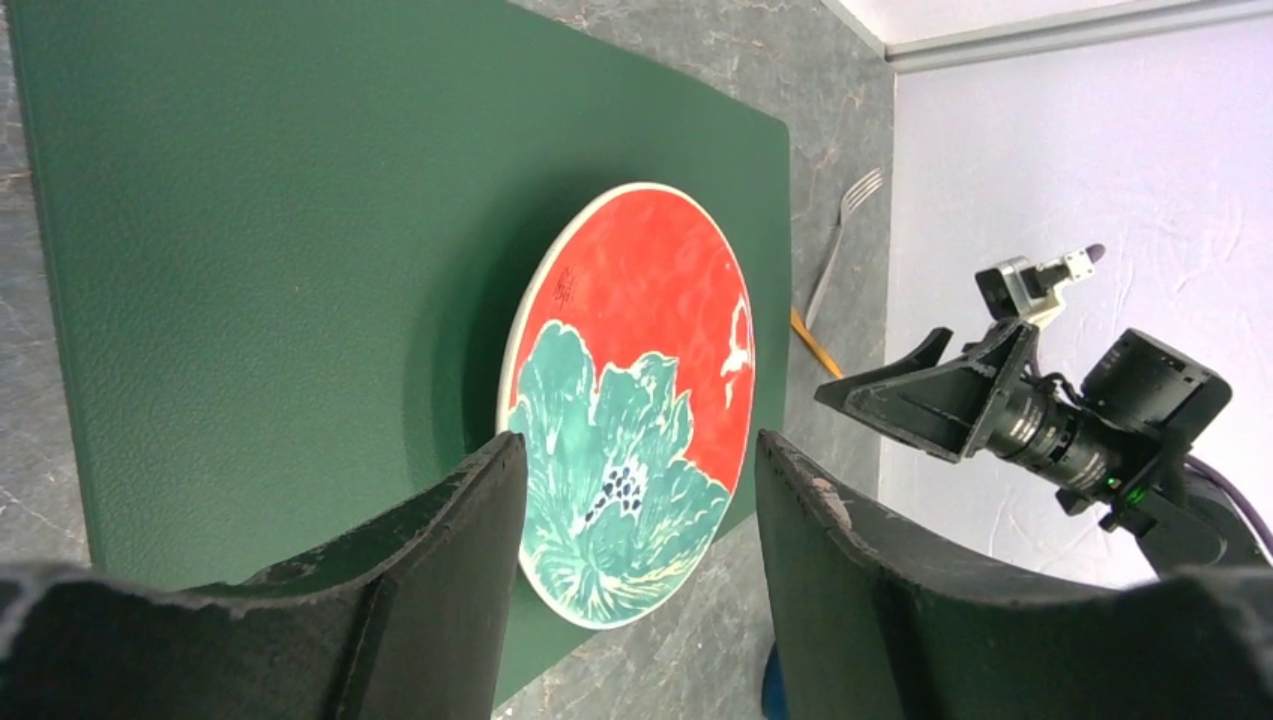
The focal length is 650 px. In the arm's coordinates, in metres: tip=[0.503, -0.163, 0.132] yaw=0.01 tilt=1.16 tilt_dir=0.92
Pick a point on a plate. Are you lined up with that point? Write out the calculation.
Plate: at (629, 359)
Spot straight below the gripper: (352, 406)
Gap right in the picture: about 0.144 m
Gap up in the picture: about 0.009 m
Picture right, in the arm's axes = (cos(yaw), sin(yaw)) = (cos(0.01), sin(0.01)) = (1.000, 0.010)
Picture up, in the arm's axes = (-sin(yaw), cos(yaw)) = (-0.010, 1.000)
Move = gap right * picture right + gap up * picture up = 0.144 * (1.000, 0.010) + 0.009 * (-0.010, 1.000) = (0.144, 0.010) m
New position = tip + move = (0.503, -0.163) + (0.144, 0.010) = (0.647, -0.153) m
Length of the move = sqrt(0.144^2 + 0.010^2) = 0.144 m
Lined up (within 0.02 m)? 0.144 >= 0.02, so no
